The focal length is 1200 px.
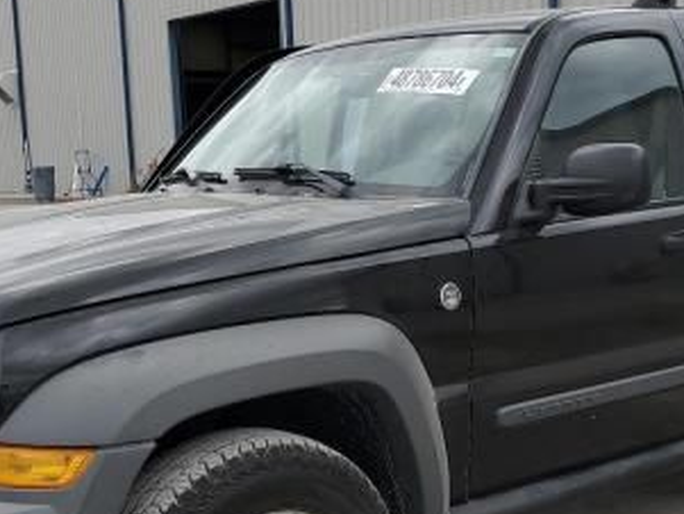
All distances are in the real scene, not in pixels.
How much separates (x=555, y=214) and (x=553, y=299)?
8.8 inches

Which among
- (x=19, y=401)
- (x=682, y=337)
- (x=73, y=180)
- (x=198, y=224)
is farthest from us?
(x=73, y=180)

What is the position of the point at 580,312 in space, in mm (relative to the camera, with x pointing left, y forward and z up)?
(-651, 3248, -152)

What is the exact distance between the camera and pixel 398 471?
289cm

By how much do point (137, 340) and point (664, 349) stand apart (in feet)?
5.59

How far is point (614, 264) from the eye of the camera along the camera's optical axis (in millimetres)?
3329

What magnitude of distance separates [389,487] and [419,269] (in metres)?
0.56

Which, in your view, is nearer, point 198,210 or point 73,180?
point 198,210

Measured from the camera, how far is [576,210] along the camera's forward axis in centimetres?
312

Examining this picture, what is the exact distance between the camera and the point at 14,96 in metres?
31.4

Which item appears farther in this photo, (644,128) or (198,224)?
(644,128)

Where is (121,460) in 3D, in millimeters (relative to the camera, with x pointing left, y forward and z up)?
(441, 2379, -407)

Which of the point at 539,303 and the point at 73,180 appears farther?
the point at 73,180

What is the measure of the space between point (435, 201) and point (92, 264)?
0.93 metres

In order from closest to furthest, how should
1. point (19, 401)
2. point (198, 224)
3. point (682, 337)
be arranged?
point (19, 401) < point (198, 224) < point (682, 337)

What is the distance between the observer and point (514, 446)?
10.3 ft

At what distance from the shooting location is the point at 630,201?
308 cm

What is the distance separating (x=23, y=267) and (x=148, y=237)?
1.01 feet

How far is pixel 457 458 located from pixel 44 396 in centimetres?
113

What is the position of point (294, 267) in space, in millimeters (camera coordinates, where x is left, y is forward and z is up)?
(108, 2738, -24)

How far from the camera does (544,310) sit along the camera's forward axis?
316 cm

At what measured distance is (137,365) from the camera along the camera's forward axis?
244 centimetres

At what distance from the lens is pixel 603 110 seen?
348cm
